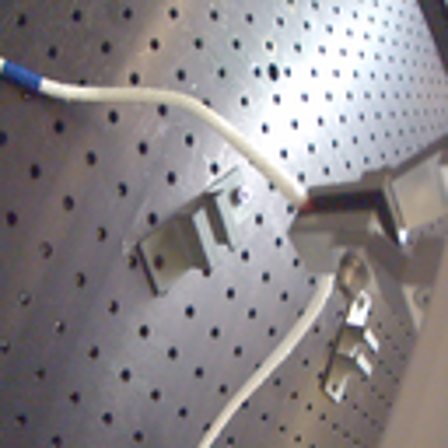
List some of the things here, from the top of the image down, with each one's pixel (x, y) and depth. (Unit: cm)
1. metal bracket: [194, 239]; 23.1 cm
2. metal bracket: [348, 358]; 33.0 cm

